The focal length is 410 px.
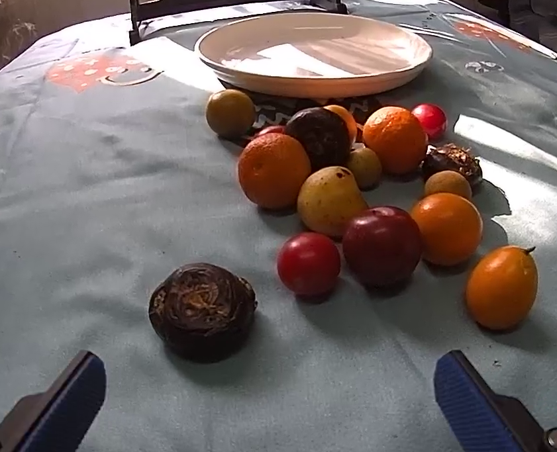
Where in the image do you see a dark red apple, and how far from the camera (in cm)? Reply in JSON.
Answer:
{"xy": [381, 246], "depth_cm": 18.1}

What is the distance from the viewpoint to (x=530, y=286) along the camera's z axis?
155 mm

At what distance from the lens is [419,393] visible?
14.1 centimetres

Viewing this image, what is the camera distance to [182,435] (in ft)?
0.448

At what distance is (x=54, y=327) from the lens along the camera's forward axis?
0.595ft

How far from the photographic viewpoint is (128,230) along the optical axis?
0.238 m

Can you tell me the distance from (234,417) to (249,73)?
276 millimetres

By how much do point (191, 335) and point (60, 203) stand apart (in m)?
0.168

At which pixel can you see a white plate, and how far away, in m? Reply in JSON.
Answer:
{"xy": [313, 54], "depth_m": 0.444}

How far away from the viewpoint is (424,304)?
0.614 ft

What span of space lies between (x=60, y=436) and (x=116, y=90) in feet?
1.337

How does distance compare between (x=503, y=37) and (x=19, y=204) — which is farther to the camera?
(x=503, y=37)

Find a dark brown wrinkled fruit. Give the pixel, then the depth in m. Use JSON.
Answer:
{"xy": [202, 311], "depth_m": 0.166}

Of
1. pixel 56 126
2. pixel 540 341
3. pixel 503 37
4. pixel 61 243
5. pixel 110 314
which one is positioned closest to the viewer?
pixel 540 341

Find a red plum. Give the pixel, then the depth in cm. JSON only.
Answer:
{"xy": [308, 265], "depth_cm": 18.4}

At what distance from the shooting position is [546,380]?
0.138m

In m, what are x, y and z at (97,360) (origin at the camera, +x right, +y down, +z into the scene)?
(-0.051, 0.038, 0.103)

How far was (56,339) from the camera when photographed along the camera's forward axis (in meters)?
0.176

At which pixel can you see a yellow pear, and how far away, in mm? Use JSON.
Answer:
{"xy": [330, 210], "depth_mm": 209}

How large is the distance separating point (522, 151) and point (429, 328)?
198mm

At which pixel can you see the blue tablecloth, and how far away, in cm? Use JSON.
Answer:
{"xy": [57, 228], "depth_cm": 24.2}

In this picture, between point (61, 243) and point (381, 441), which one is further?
point (61, 243)

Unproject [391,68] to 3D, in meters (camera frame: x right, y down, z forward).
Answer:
(0.123, -0.173, 0.411)
